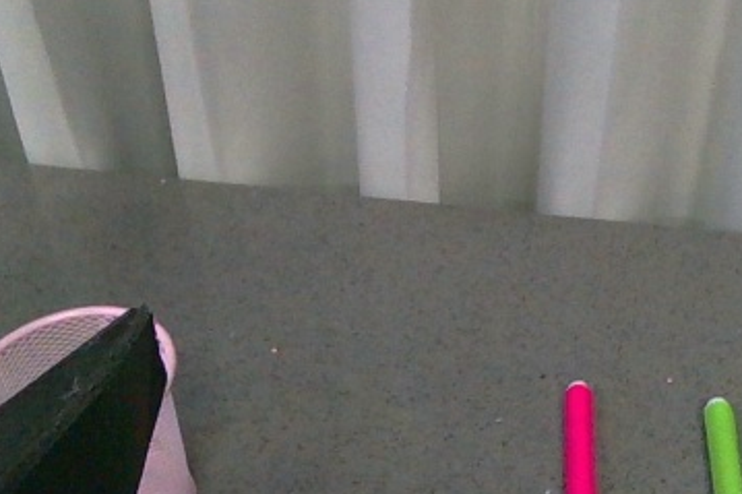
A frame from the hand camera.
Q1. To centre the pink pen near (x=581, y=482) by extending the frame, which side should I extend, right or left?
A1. right

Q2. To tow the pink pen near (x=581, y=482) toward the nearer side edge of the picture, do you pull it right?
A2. yes

